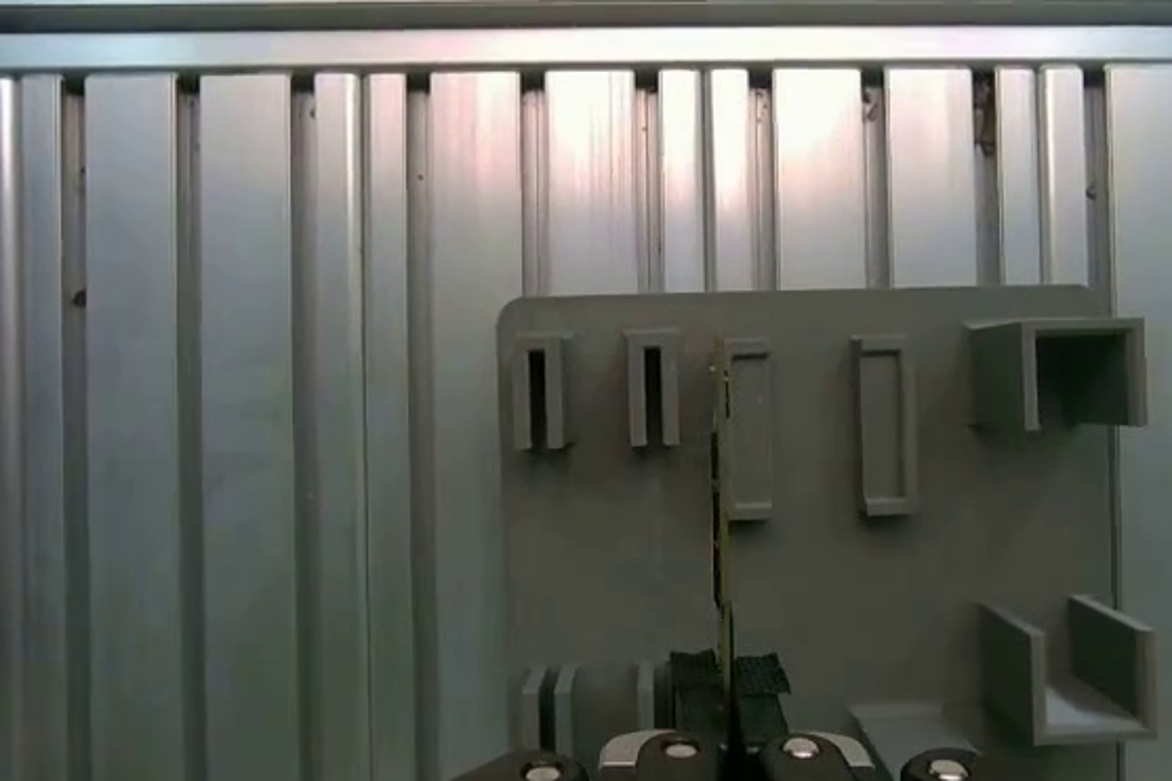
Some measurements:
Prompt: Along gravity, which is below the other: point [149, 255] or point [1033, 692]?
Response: point [149, 255]

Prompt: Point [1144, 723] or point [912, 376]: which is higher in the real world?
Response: point [1144, 723]

